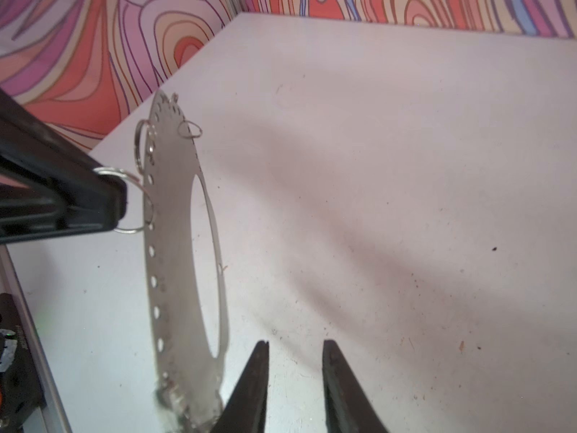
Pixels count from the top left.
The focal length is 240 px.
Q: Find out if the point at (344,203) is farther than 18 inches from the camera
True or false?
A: false
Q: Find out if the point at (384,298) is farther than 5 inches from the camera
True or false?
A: true
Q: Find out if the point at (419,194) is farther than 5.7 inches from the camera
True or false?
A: true
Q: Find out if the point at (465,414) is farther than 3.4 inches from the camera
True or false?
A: true
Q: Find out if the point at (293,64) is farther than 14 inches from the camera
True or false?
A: true
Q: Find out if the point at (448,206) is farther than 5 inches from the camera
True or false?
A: true
